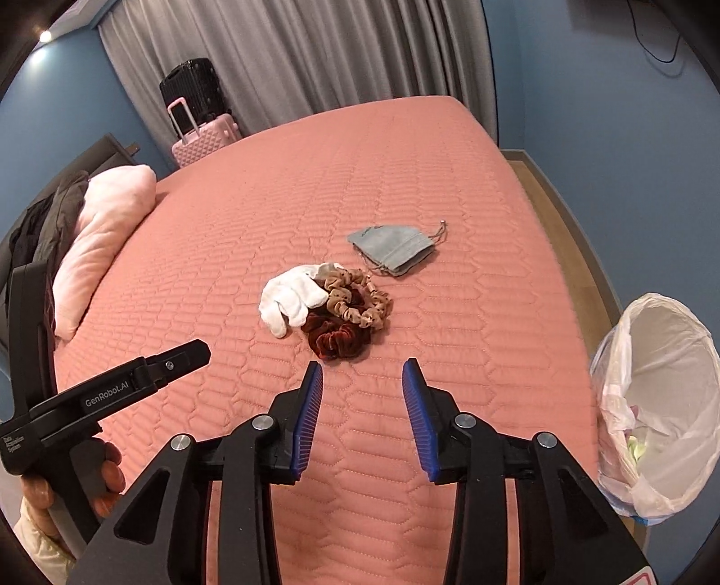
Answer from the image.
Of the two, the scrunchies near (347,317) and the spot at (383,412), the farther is the scrunchies near (347,317).
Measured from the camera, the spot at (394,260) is 0.30 m away.
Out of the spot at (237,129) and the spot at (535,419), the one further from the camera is the spot at (237,129).
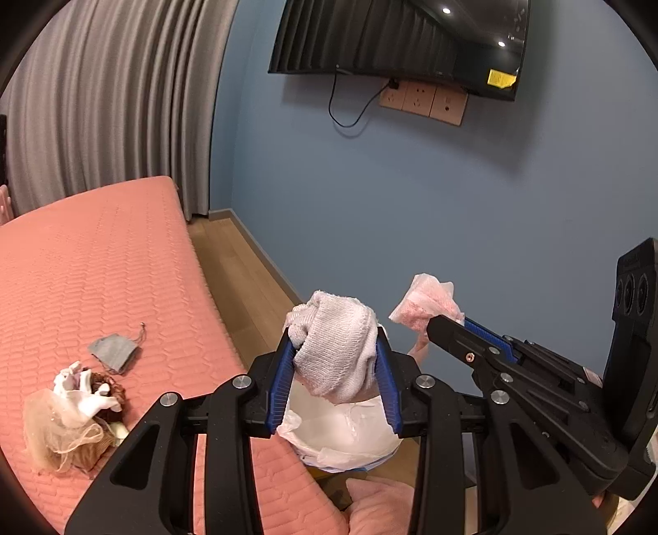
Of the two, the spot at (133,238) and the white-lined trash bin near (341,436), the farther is the spot at (133,238).
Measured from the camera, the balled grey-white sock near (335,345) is 0.10 m away.
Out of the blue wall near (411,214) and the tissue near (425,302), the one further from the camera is the blue wall.
